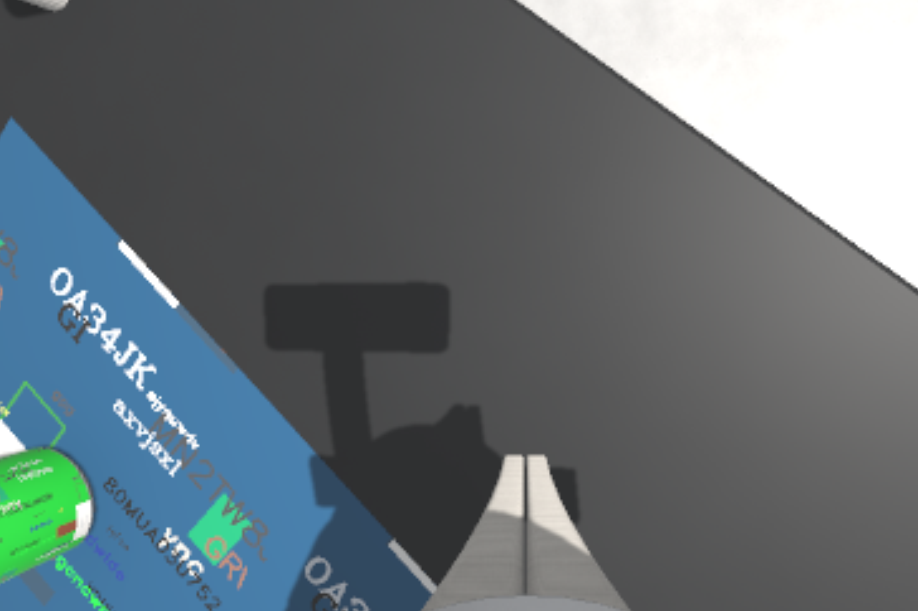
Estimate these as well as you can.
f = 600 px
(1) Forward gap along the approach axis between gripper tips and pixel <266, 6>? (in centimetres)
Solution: Roughly 16.2 cm.
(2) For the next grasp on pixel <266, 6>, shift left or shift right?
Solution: Left.
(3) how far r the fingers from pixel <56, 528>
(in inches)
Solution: Roughly 10.0 in.
